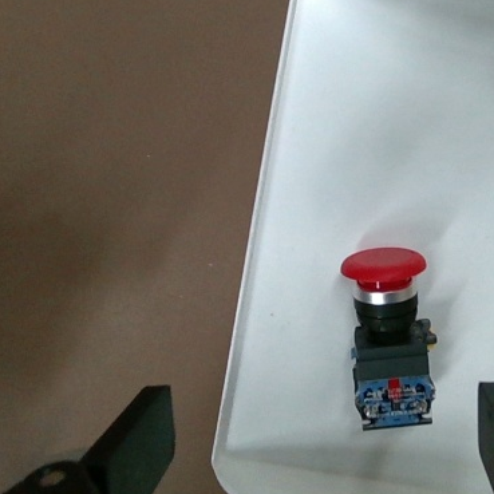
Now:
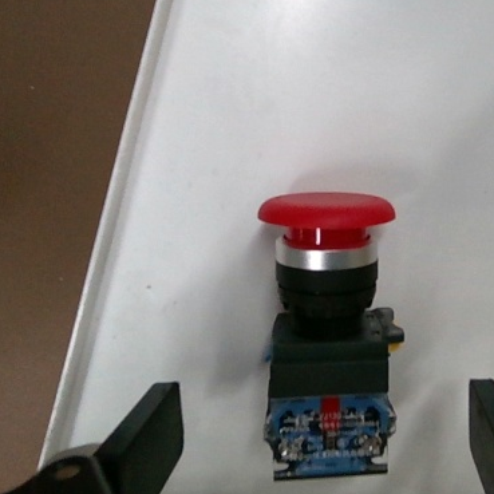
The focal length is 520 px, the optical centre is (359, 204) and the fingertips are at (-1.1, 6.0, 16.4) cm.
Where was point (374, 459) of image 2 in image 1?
[423, 415]
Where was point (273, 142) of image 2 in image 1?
[345, 217]
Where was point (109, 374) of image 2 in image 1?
[251, 371]
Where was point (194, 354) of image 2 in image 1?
[304, 353]
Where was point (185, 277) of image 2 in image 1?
[294, 306]
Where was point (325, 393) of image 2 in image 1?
[390, 377]
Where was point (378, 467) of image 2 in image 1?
[426, 420]
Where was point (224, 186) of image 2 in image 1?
[315, 247]
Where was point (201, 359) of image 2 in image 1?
[309, 356]
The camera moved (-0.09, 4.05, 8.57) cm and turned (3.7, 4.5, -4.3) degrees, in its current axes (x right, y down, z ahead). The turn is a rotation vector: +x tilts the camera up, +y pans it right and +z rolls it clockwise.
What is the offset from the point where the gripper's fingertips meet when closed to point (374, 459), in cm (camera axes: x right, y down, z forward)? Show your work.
Match in image 1: (423, 415)
Lens distortion: small
With the camera's turn undone = (423, 415) rotated by (-3.7, -4.5, 4.3) degrees = (366, 457)
Shift in x = 366 - 374 = -8 px, too small to triangulate
Estimated depth ≈ 14.7 cm
Right of the camera = (x - centre x) · depth / focal length = (374 - 359) · 14.7 / 520 = 0.4 cm
Down from the camera = (y - centre y) · depth / focal length = (459 - 204) · 14.7 / 520 = 7.2 cm
From the fingertips = (right, down, depth) - fingertips = (0.4, 7.2, 14.7) - (-1.1, 6.0, 16.4) = (1.5, 1.2, -1.7) cm
Between the fingers? maybe
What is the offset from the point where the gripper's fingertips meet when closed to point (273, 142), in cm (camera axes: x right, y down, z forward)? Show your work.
Match in image 1: (345, 217)
Lens distortion: small
With the camera's turn undone = (345, 217) rotated by (-3.7, -4.5, 4.3) degrees = (302, 248)
Shift in y = 248 - 142 = 106 px
Pixels from centre = 248 - 204 = 44 px
Depth = (focal length · move down - pixels from centre · move ahead) / shift = (520 · 4.05 - 44 · 8.57) / 106 = (2106 - 377.08) / 106 = 1728.92 / 106 = 16.3 cm
Right of the camera = (x - centre x) · depth / focal length = (273 - 359) · 16.3 / 520 = -2.7 cm
Down from the camera = (y - centre y) · depth / focal length = (142 - 204) · 16.3 / 520 = -1.9 cm
From the fingertips = (right, down, depth) - fingertips = (-2.7, -1.9, 16.3) - (-1.1, 6.0, 16.4) = (-1.6, -7.9, -0.1) cm
Between the fingers? no
